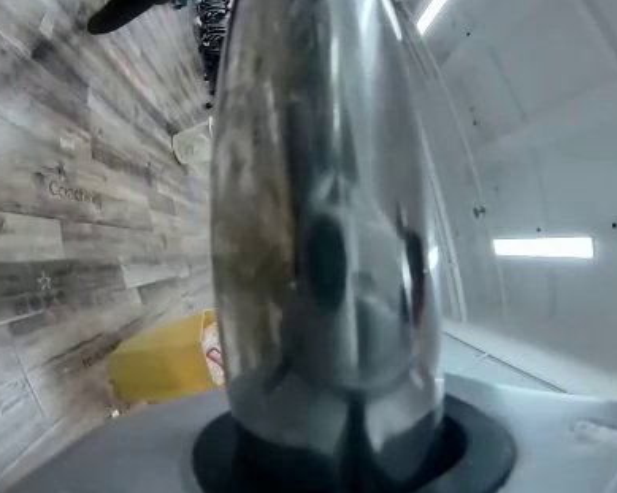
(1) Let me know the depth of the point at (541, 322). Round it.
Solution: approximately 237 cm
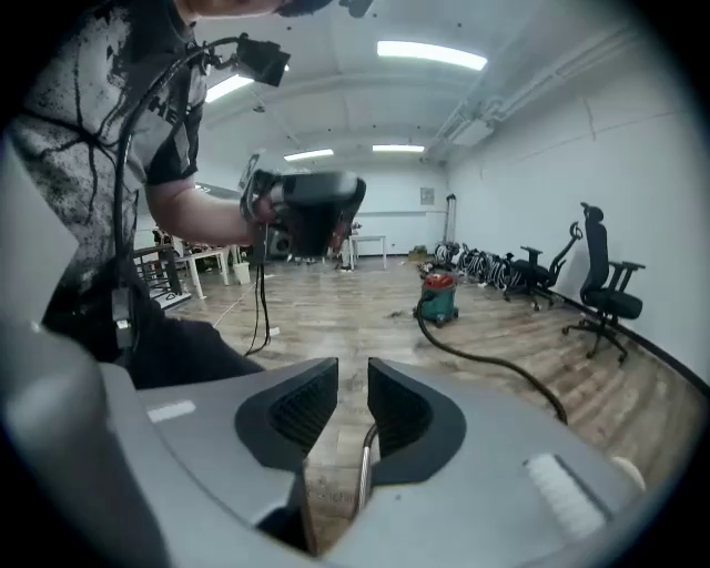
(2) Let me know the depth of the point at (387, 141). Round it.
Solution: approximately 370 cm
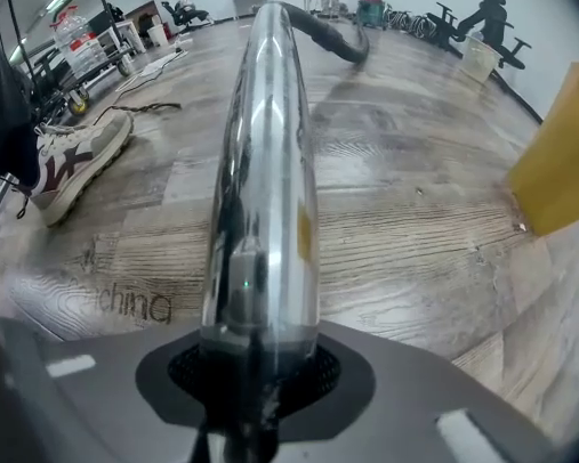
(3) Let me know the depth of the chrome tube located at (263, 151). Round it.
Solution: approximately 8 cm
